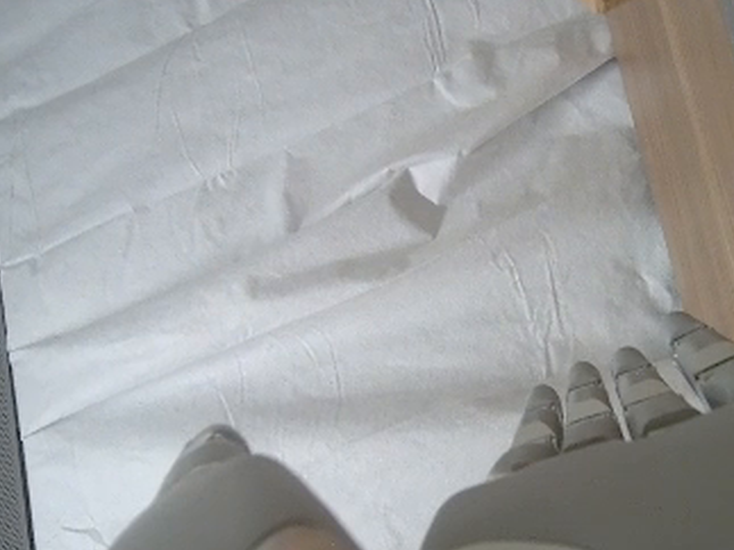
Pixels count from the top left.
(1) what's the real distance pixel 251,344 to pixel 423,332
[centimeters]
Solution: Around 21cm, point to point.
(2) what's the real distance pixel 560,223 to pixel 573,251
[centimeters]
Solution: Around 3cm, point to point.
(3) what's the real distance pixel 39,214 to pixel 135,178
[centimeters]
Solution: Around 16cm, point to point.
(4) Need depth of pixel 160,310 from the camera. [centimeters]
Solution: Pixel 160,310 sits about 69cm away.
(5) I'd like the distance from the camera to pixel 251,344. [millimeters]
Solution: That's 644mm.
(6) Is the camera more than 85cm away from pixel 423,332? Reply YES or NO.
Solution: NO.
